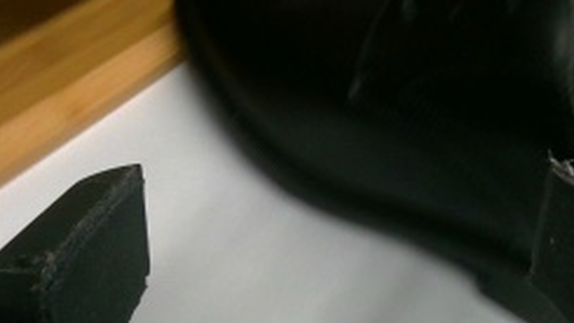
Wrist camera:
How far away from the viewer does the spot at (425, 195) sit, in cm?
18.3
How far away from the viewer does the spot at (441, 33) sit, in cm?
16.2
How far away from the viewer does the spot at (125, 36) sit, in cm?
27.2
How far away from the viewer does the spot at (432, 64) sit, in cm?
16.3
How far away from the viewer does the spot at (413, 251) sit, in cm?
21.1
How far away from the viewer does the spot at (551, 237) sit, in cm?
8.9
